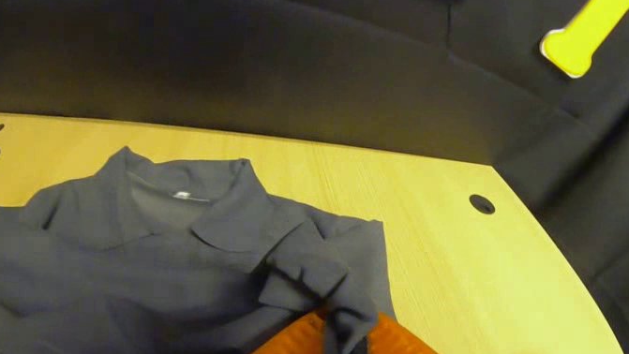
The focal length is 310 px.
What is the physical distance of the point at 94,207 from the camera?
0.26 meters

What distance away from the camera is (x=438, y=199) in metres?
0.44

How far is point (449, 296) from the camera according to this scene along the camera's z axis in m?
0.29

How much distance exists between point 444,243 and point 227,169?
30.2cm

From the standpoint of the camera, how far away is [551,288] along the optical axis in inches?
12.67

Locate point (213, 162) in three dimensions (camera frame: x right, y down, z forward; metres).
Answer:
(-0.126, -0.020, 0.358)

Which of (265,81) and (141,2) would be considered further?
(265,81)

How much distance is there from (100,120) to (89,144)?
59 millimetres

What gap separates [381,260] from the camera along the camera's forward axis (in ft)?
0.98

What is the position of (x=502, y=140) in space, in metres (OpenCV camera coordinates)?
(0.355, -0.079, 0.486)

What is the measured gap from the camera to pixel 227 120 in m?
0.41

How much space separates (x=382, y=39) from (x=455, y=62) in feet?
0.35

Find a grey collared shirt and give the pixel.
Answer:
(124, 273)

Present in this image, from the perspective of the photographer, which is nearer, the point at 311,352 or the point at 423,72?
the point at 311,352

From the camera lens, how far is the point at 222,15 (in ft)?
0.87

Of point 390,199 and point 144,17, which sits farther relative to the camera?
point 390,199

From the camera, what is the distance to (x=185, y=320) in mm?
202

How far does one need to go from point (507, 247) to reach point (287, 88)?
417 millimetres
